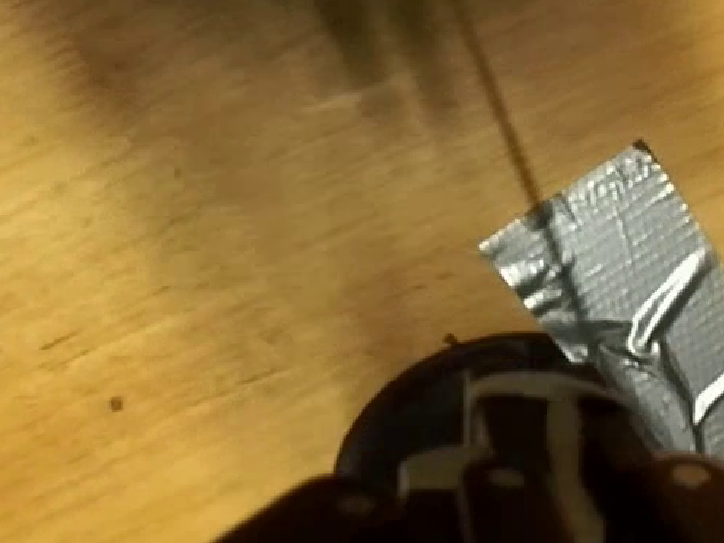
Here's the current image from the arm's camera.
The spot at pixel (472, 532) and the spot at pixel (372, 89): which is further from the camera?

spot at pixel (372, 89)

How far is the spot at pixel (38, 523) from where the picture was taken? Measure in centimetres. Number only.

30.7

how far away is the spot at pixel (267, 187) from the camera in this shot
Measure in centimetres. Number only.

26.6

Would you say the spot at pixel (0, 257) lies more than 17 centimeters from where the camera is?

yes

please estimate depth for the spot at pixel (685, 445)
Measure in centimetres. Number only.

30.4

